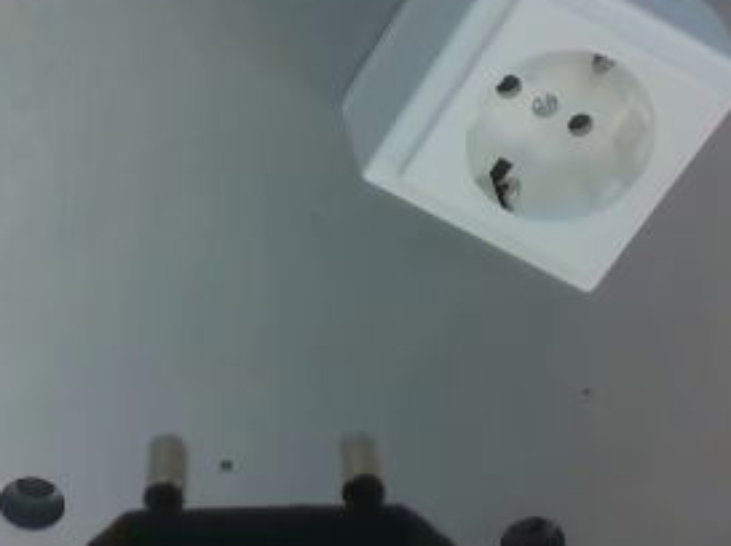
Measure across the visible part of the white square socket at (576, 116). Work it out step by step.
Real span ≈ 7.4 cm
Edge pixels: (403, 6), (674, 179)
Span in pixels = sqrt((674 - 403)^2 + (179 - 6)^2) = 322 px
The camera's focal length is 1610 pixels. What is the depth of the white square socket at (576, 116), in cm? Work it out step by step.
Distance = focal length * real span / span in pixels = 1610 * 7.4 / 322 = 37.0 cm
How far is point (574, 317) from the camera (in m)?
0.426
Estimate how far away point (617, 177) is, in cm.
35.7
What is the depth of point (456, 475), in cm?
44.8
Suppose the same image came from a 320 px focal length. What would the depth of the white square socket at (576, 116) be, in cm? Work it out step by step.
Distance = focal length * real span / span in pixels = 320 * 7.4 / 322 = 7.4 cm
